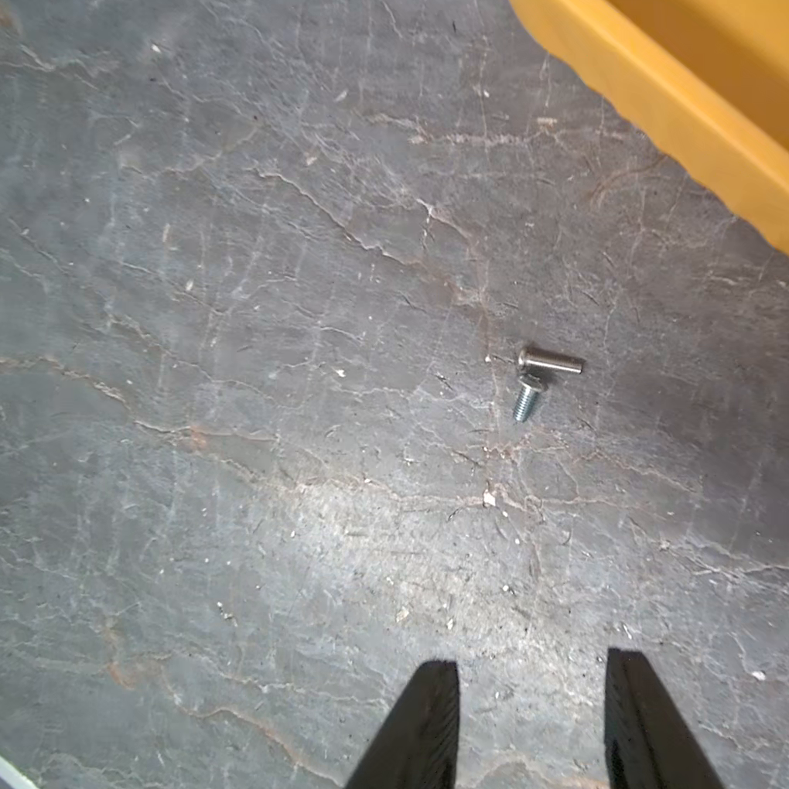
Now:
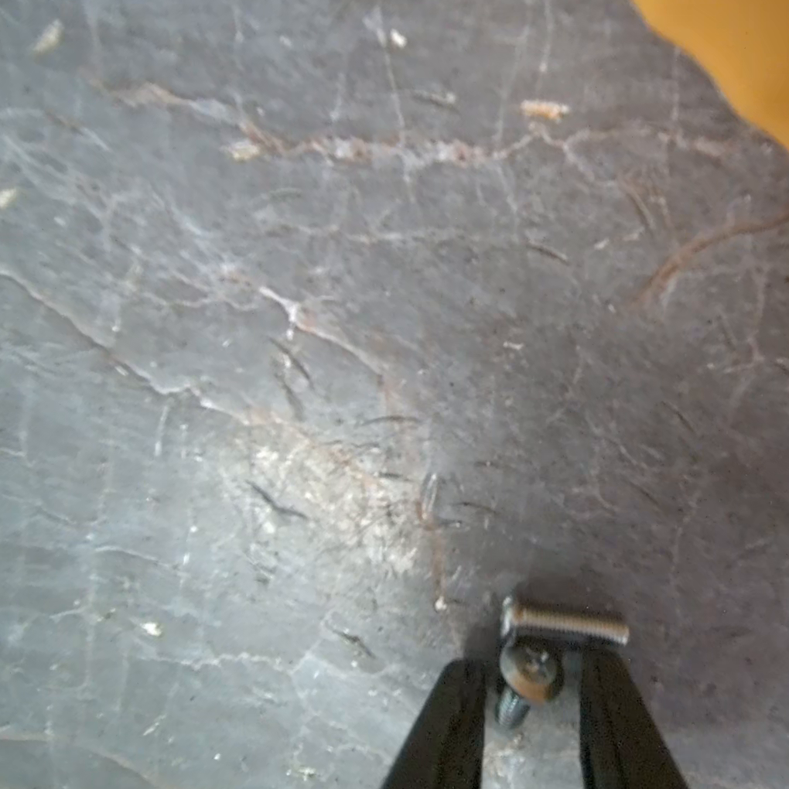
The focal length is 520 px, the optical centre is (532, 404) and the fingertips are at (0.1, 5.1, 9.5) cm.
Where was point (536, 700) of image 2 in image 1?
[535, 409]
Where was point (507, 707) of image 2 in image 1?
[519, 416]
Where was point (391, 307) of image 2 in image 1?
[474, 207]
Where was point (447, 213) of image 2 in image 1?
[503, 165]
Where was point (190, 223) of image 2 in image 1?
[389, 171]
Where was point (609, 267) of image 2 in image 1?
[574, 188]
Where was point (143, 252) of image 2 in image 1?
[367, 183]
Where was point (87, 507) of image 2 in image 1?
[320, 306]
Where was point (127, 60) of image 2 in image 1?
[373, 104]
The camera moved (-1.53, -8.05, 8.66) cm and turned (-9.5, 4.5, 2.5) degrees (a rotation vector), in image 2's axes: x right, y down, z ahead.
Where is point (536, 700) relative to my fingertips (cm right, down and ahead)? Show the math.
In image 1: (535, 409)
Lens distortion: small
Without the rotation = (535, 409) rotated by (9.5, -4.5, -2.5) degrees = (492, 323)
Shift in y = 323 - 700 = -377 px
Pixels from centre = 323 - 404 = -81 px
Depth = (focal length · move down - pixels from centre · move ahead) / shift = (520 · (-8.05) - (-81) · 8.66) / (-377) = (-4186 - (-701.46)) / (-377) = -3484.54 / (-377) = 9.2 cm
Right of the camera ≈ 0.1 cm
Down from the camera ≈ 4.9 cm
From the fingertips = (right, down, depth) - fingertips = (0.1, 4.9, 9.2) - (0.1, 5.1, 9.5) = (0.0, -0.2, -0.3) cm
Between the fingers? yes
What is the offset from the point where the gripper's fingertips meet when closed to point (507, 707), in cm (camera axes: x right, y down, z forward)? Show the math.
In image 1: (519, 416)
Lens distortion: small
Without the rotation = (519, 416) rotated by (9.5, -4.5, -2.5) degrees = (476, 331)
Shift in y = 331 - 707 = -376 px
Pixels from centre = 331 - 404 = -73 px
Depth = (focal length · move down - pixels from centre · move ahead) / shift = (520 · (-8.05) - (-73) · 8.66) / (-376) = (-4186 - (-632.18)) / (-376) = -3553.82 / (-376) = 9.5 cm
Right of the camera ≈ -0.5 cm
Down from the camera ≈ 5.2 cm
From the fingertips = (right, down, depth) - fingertips = (-0.5, 5.2, 9.5) - (0.1, 5.1, 9.5) = (-0.6, 0.1, 0.0) cm
Between the fingers? yes
